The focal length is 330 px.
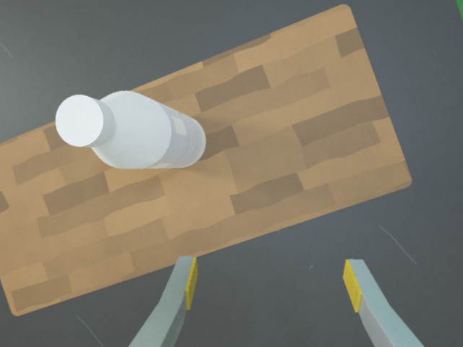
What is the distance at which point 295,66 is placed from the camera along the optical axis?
0.35m

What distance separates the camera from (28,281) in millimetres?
414

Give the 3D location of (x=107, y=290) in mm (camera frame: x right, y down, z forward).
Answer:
(-142, 134, 396)

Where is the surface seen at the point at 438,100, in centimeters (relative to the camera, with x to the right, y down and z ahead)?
(20.9, -7.3, 32.4)

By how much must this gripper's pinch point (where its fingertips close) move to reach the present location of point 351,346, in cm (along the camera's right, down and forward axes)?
(11.0, 14.3, 20.4)

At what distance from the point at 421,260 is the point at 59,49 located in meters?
0.46

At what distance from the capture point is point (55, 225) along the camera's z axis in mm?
405

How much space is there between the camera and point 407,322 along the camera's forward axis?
335 mm

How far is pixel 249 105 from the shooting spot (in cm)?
35.9

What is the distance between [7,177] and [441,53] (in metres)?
0.50

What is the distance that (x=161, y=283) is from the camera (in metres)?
0.38

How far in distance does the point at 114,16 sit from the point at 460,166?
0.40 meters

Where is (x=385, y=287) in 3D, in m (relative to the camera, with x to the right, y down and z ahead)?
(0.160, 0.118, 0.338)

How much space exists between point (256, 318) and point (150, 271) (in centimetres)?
13.0

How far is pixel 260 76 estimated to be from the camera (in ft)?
1.17

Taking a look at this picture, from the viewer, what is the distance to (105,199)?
393 millimetres

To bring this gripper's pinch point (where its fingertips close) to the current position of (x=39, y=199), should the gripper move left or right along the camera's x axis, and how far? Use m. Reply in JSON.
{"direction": "left", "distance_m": 0.240}

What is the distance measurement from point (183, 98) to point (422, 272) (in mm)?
312

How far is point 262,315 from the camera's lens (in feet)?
1.19

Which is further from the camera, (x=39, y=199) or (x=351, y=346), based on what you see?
(x=39, y=199)

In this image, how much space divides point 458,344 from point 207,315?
0.26 meters
